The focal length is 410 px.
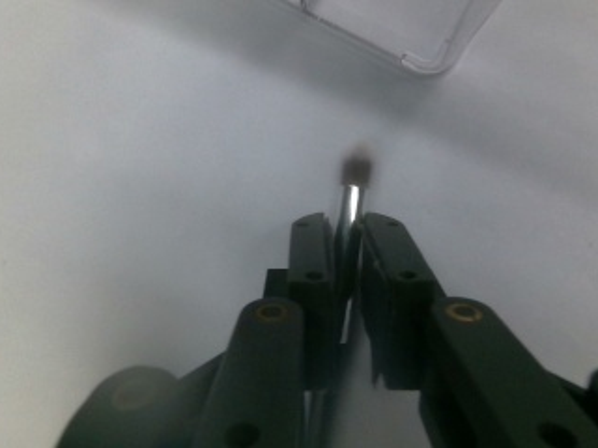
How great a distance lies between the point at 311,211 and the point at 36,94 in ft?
0.281

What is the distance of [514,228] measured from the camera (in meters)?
0.107

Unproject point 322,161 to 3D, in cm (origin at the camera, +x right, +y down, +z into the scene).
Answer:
(0.6, -1.7, 11.1)

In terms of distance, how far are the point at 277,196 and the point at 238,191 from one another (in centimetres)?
1.1

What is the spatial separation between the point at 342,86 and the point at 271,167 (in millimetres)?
30

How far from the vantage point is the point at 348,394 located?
101 mm

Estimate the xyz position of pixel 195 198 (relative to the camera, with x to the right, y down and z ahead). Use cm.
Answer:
(-2.9, -0.7, 11.3)

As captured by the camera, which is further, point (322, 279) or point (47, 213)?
point (47, 213)

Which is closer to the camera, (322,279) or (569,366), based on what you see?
(322,279)

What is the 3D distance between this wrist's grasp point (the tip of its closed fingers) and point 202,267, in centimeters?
3.9

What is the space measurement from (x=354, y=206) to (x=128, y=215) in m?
0.063

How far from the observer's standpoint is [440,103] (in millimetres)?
110

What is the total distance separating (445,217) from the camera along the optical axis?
10.9 centimetres

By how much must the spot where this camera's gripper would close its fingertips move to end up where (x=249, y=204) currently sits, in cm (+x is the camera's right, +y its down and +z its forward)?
(-2.5, -1.2, 0.0)

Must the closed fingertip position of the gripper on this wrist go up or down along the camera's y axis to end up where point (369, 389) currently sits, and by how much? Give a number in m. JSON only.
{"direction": "down", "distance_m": 0.036}

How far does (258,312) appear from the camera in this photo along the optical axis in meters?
0.068

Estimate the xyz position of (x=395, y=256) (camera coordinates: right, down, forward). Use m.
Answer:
(0.018, 0.006, 0.075)

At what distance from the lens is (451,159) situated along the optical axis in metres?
0.109

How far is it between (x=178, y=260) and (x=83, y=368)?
41 millimetres

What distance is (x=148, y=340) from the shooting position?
11.3cm

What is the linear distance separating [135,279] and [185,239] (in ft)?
0.059

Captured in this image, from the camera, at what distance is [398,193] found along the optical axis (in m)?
0.110

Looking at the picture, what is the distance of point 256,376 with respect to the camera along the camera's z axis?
0.052 m

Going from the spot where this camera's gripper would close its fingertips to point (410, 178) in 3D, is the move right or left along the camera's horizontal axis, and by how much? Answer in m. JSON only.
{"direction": "right", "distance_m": 0.018}
